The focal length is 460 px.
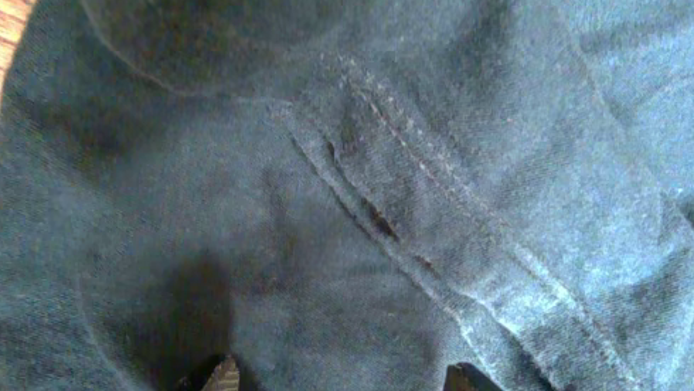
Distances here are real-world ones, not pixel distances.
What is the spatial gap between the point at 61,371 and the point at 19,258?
2.9 cm

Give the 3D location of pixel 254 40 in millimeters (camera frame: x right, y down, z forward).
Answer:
(-19, -32, 96)

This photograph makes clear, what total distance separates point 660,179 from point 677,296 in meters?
0.036

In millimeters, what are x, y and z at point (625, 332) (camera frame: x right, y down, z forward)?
(81, 40, 131)

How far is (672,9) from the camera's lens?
0.111 meters

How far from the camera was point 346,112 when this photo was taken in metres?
0.103

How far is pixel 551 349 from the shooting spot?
128 mm

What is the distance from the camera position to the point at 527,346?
128 mm

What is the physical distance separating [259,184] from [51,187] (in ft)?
0.141

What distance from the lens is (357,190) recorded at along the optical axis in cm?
10.9

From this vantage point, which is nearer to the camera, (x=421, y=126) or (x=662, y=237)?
(x=421, y=126)

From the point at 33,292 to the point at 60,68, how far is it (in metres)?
0.050

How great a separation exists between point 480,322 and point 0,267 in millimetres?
117

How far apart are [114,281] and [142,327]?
0.013 meters

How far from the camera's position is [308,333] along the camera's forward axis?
4.55 inches

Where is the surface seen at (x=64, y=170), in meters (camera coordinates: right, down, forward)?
(-0.059, -0.005, 0.095)

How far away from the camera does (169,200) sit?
0.101 m

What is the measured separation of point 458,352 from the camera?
12.6 cm

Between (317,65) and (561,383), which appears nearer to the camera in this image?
(317,65)

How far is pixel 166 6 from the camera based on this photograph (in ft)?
0.301
